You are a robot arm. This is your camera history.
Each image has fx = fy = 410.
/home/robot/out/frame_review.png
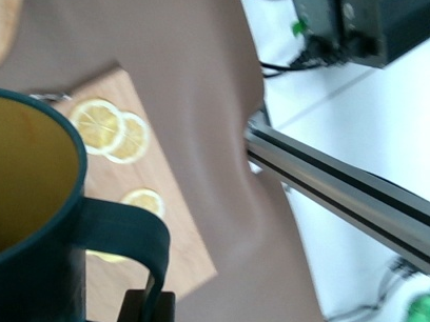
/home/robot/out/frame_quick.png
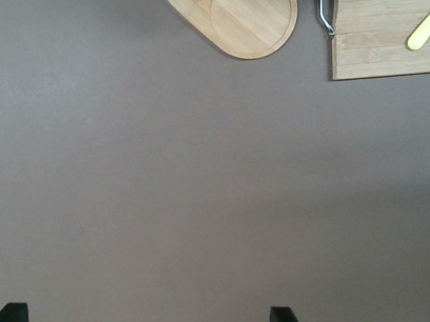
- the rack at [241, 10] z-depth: 0.61m.
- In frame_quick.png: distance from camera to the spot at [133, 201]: 0.64m.
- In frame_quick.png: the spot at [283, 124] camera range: 0.65m.
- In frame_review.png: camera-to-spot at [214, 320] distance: 0.66m.
